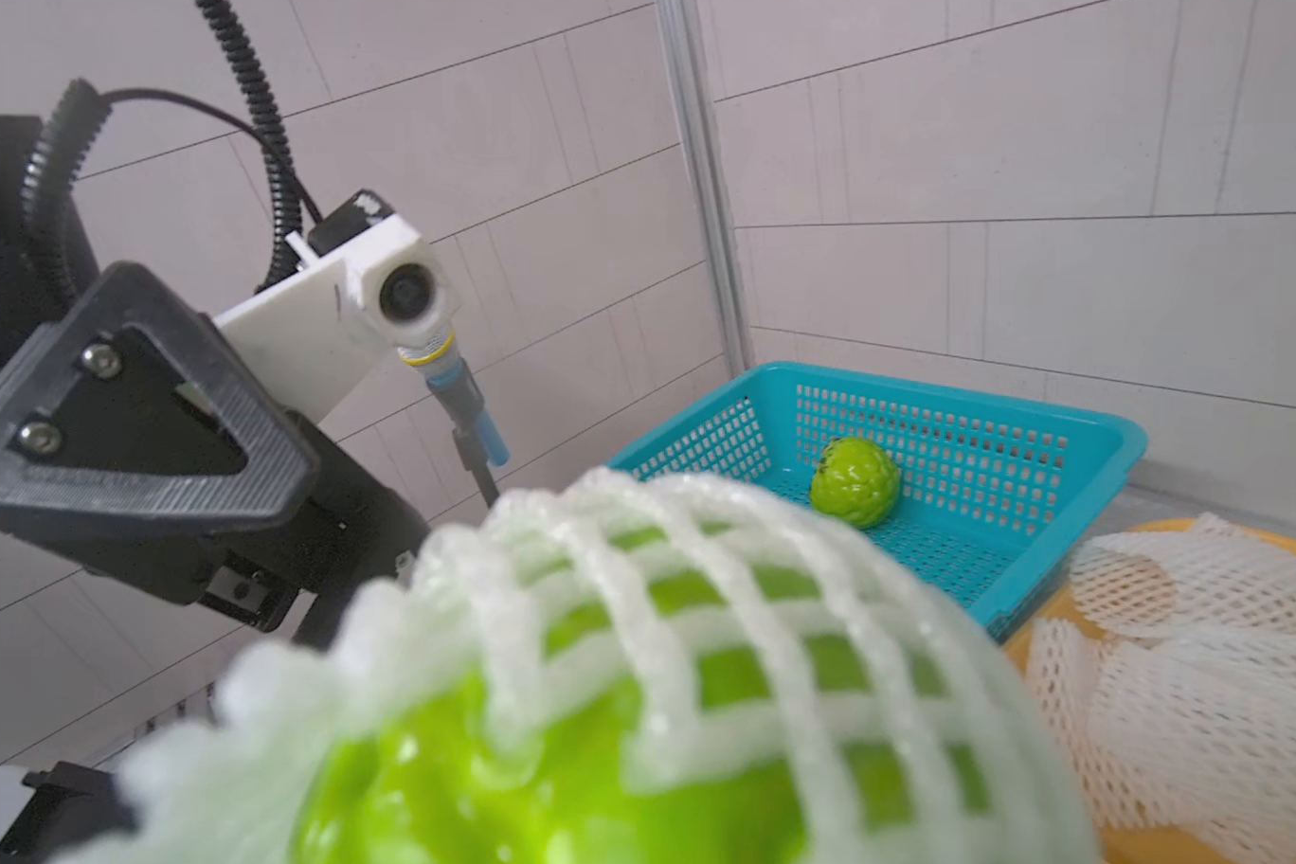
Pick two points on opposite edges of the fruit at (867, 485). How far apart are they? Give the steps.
Real span ≈ 7.0 cm
Edges: (818, 465), (897, 497)
Span in the image = √((897 − 818)² + (497 − 465)²) = 85 px
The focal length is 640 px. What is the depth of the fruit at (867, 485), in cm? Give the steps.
Depth = focal length × real span ÷ span in the image = 640 × 7.0 ÷ 85 = 52.7 cm
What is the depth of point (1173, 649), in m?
0.330
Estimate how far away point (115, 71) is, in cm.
51.7
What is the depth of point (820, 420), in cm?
63.8
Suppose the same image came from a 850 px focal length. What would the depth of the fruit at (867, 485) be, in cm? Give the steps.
Depth = focal length × real span ÷ span in the image = 850 × 7.0 ÷ 85 = 70.0 cm
